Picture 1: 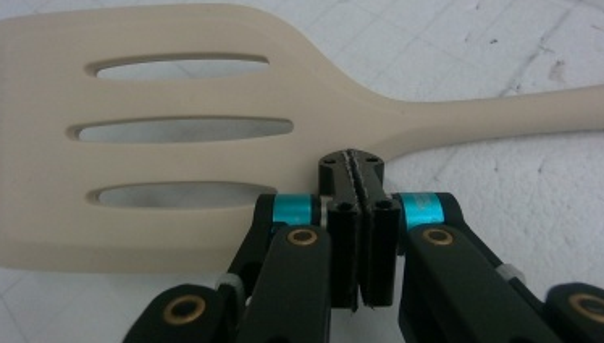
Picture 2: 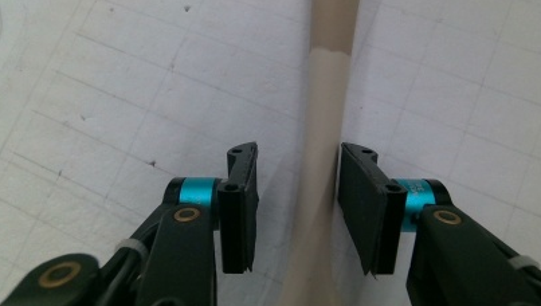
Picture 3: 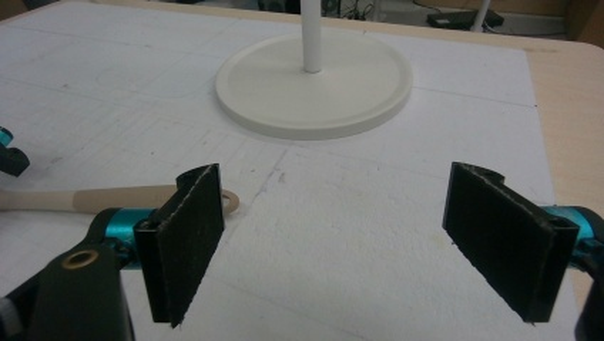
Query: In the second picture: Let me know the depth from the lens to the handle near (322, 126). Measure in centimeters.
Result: 10.4 centimeters
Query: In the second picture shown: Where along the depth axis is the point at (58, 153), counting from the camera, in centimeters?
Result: 12.1 centimeters
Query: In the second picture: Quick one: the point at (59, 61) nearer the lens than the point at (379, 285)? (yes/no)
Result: no
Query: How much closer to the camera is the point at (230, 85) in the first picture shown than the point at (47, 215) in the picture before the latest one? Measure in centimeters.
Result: 2.1 centimeters
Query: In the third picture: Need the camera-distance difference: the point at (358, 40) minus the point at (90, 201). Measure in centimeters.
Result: 16.2 centimeters
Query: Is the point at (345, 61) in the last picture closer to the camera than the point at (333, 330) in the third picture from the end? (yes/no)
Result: no
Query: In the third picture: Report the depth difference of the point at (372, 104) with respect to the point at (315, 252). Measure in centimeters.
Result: 8.8 centimeters
